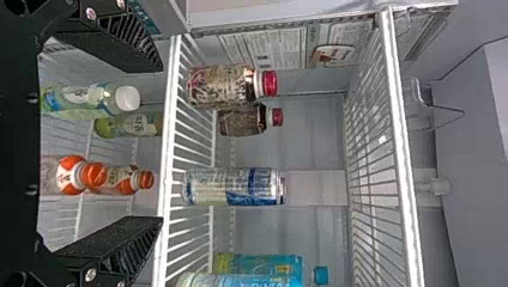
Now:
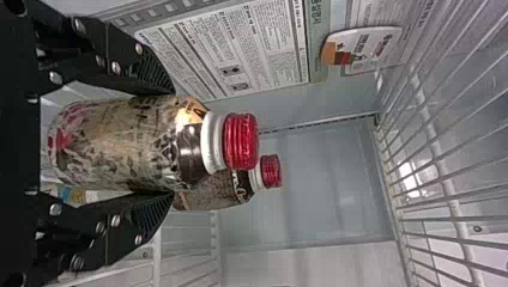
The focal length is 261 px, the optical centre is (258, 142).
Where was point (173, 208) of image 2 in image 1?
[219, 133]
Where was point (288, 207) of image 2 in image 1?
[282, 146]
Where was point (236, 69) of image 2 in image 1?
[265, 57]
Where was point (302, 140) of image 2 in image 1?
[296, 104]
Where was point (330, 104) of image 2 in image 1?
[316, 82]
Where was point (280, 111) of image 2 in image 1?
[285, 83]
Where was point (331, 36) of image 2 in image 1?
[318, 47]
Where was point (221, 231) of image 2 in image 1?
[238, 157]
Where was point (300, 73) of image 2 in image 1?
[300, 63]
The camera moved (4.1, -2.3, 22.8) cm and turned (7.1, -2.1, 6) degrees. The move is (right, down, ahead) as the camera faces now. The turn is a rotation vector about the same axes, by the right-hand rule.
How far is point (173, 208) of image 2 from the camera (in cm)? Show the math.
Match in image 1: (219, 133)
Lens distortion: small
Without the rotation = (219, 133) rotated by (-7.1, 2.1, -6) degrees = (230, 169)
Parallax in x = 230 - 173 = 57 px
Pixels from centre = 230 - 258 = -28 px
Depth = (focal length · move right - pixels from centre · move ahead) / parallax = (261 · 4.1 - (-28) · 22.8) / 57 = (1070.1 - (-638.4)) / 57 = 1708.5 / 57 = 30.0 cm
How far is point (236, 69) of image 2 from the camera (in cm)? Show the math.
Match in image 1: (265, 57)
Lens distortion: small
Without the rotation = (265, 57) rotated by (-7.1, 2.1, -6) degrees = (267, 91)
Parallax in x = 267 - 236 = 31 px
Pixels from centre = 267 - 258 = 9 px
Depth = (focal length · move right - pixels from centre · move ahead) / parallax = (261 · 4.1 - 9 · 22.8) / 31 = (1070.1 - 205.2) / 31 = 864.9 / 31 = 27.9 cm
